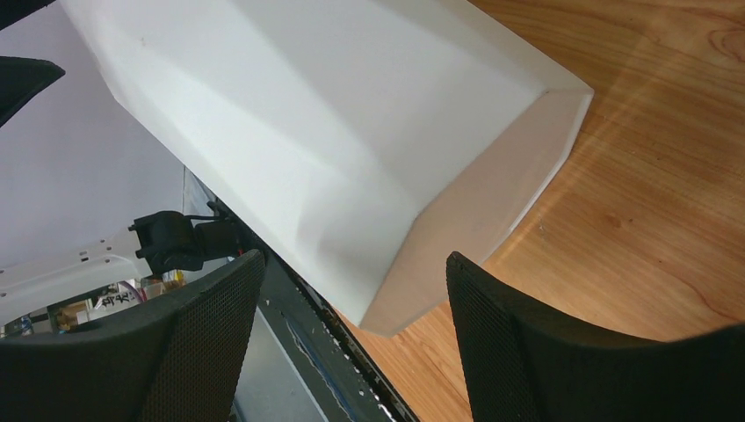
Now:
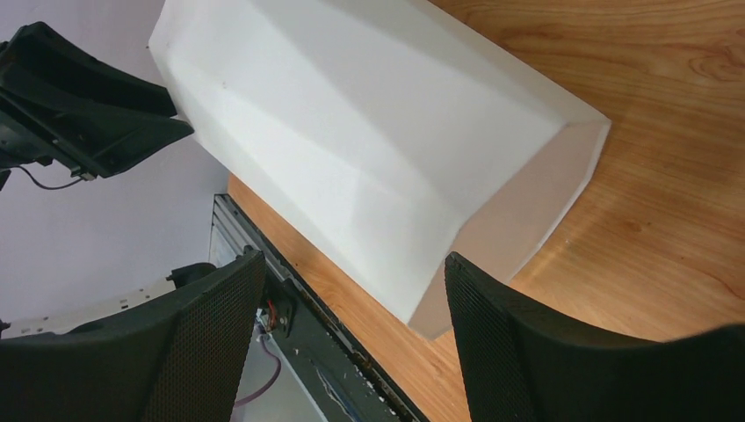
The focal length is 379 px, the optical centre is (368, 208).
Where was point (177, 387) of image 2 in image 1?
on the gripper
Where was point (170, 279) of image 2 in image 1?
[133, 229]
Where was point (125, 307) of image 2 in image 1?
[86, 262]
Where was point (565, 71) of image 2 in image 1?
[561, 31]
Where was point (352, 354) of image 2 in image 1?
[321, 310]
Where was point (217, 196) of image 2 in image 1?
hidden
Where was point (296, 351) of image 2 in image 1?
[267, 302]
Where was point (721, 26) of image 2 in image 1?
out of view
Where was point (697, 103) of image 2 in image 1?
[709, 87]
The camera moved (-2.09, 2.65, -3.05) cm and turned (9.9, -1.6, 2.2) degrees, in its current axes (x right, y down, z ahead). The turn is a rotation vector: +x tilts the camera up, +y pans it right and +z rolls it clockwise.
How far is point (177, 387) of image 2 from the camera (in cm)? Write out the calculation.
In image 1: it moves with the camera, so can't triangulate
Estimated depth ~ 8.2 cm
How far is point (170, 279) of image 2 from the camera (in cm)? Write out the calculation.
In image 1: (133, 229)
Lens distortion: small
With the camera's turn undone = (133, 229) rotated by (-9.9, 1.6, -2.2) degrees = (144, 304)
Disparity in x = 144 - 170 = -26 px
Pixels from centre = 144 - 368 = -224 px
Depth = (focal length * move right - pixels from centre * move ahead) / disparity = (379 * (-2.09) - (-224) * (-3.05)) / (-26) = (-792.11 - 683.2) / (-26) = -1475.31 / (-26) = 56.7 cm
